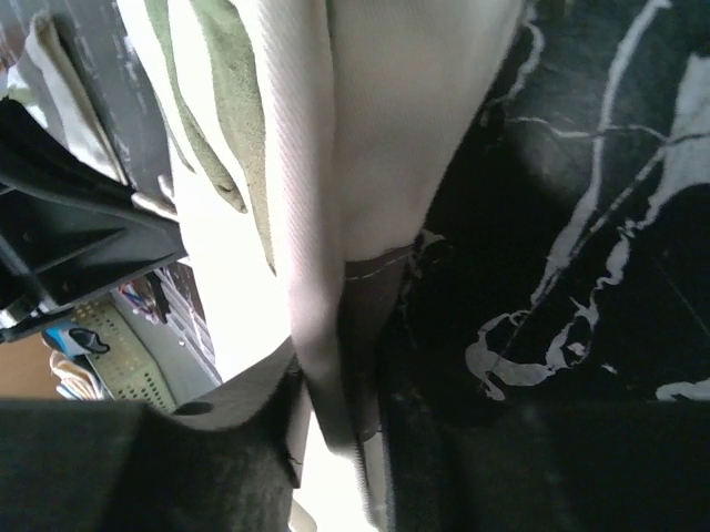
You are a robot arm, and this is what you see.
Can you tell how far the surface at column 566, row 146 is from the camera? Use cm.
7.7
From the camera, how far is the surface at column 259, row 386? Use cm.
8.6
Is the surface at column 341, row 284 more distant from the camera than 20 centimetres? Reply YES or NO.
NO
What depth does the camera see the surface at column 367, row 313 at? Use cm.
11.6
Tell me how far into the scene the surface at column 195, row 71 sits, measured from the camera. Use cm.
11.5
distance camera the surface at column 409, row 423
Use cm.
7.5
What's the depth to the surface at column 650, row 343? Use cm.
8.2
